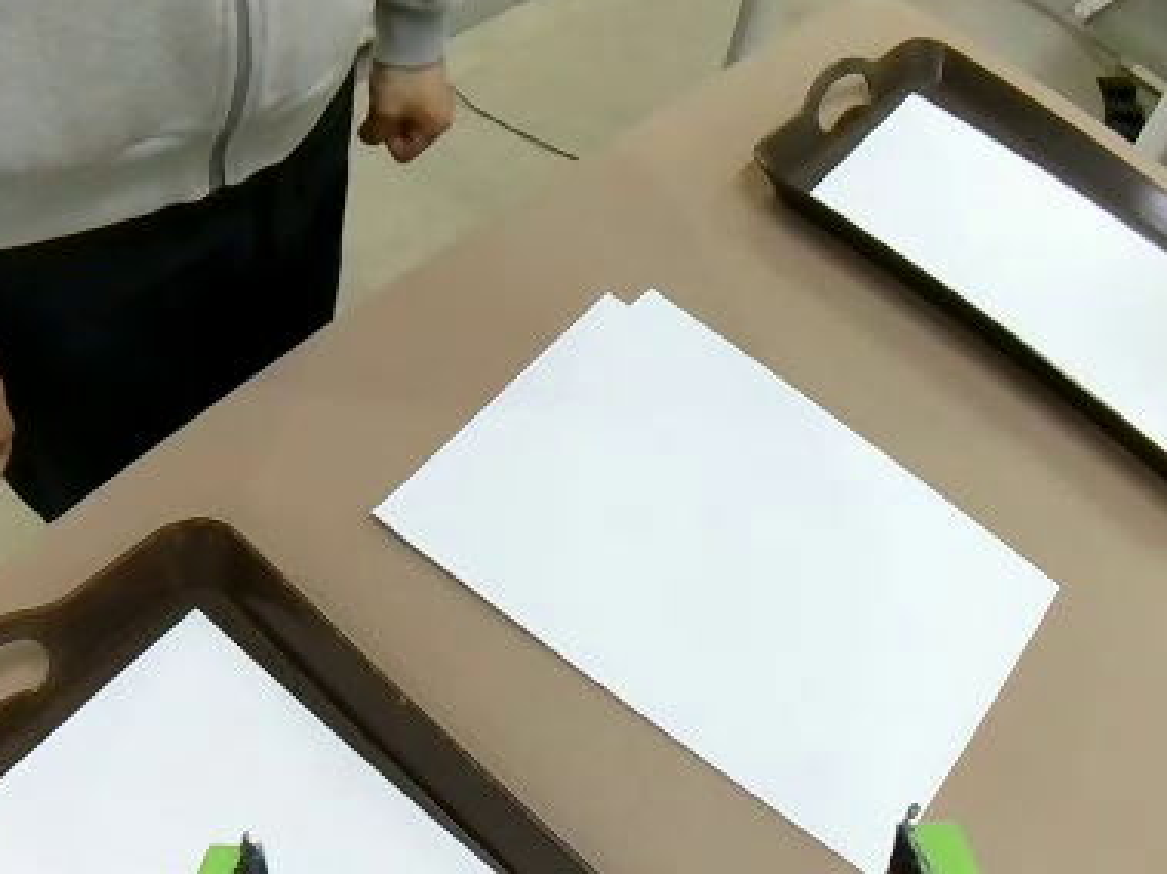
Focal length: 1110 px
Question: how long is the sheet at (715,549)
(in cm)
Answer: 30.4 cm

